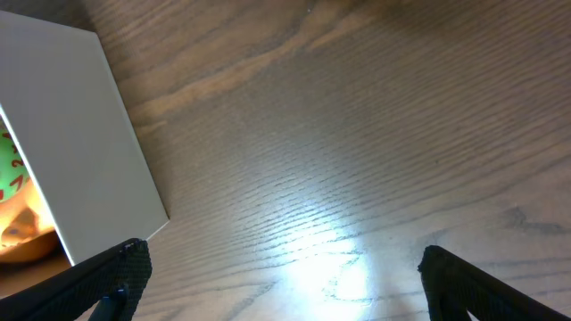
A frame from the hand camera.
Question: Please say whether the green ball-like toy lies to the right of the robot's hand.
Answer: no

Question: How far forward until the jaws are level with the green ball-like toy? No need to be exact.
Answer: 118 millimetres

